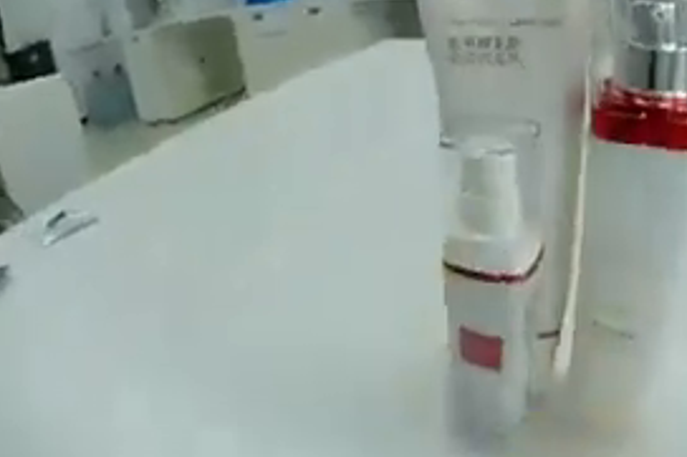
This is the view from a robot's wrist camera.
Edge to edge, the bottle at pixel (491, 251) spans 2.8 cm.
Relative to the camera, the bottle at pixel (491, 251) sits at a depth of 15.5 cm.
